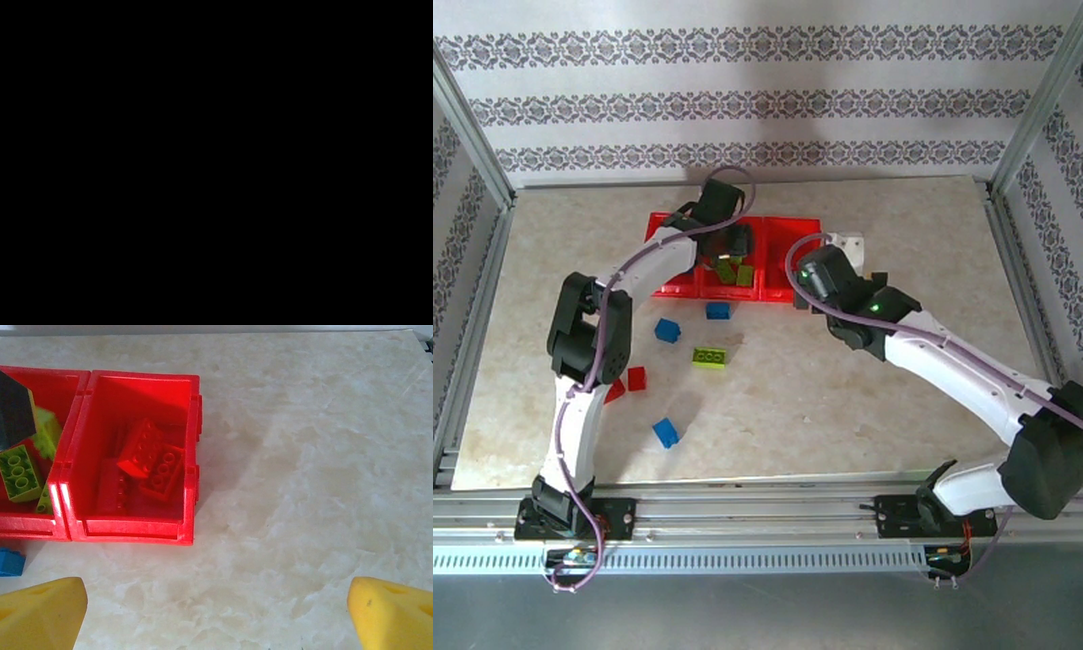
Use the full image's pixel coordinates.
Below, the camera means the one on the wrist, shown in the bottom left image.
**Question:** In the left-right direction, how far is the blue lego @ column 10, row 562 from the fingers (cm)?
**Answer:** 20.2 cm left, more or less.

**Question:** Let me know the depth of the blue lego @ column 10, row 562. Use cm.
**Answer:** 25.8 cm or so.

